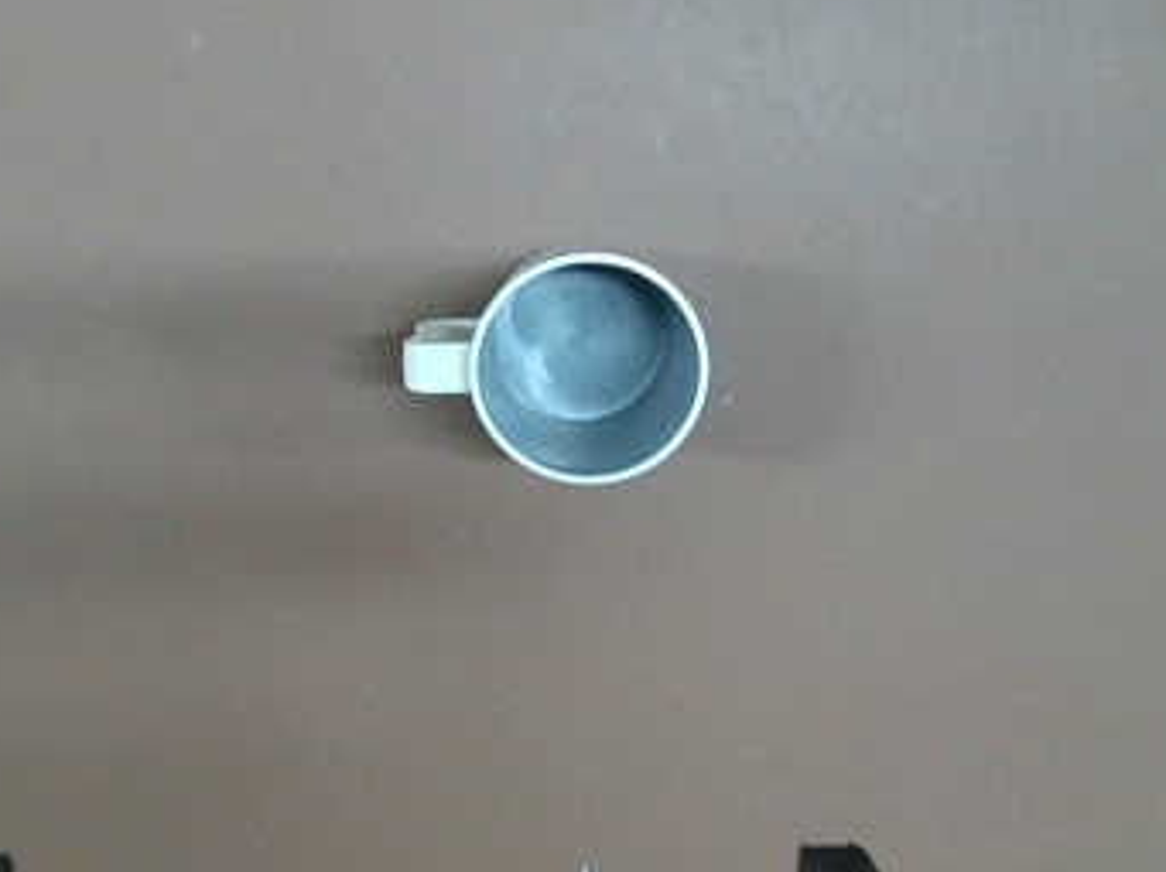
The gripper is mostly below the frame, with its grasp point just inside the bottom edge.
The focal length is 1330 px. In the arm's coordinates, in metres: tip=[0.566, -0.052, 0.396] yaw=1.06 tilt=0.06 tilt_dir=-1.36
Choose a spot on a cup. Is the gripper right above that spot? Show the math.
Cup: at (579, 367)
Going straight down, the gripper lands at: (505, 408)
Gap right in the picture ~ 0.028 m
Gap up in the picture ~ 0.004 m
Picture right, in the arm's axes = (cos(yaw), sin(yaw)) = (cos(1.06), sin(1.06)) = (0.489, 0.872)
Picture up, in the arm's axes = (-sin(yaw), cos(yaw)) = (-0.872, 0.489)
Move = gap right * picture right + gap up * picture up = 0.028 * (0.489, 0.872) + 0.004 * (-0.872, 0.489) = (0.010, 0.026) m
Goal = tip + move = (0.566, -0.052) + (0.010, 0.026) = (0.576, -0.026) m
Distance to move = sqrt(0.010**2 + 0.026**2) = 0.028 m
Lined up (within 0.02 m)? 0.028 >= 0.02, so no
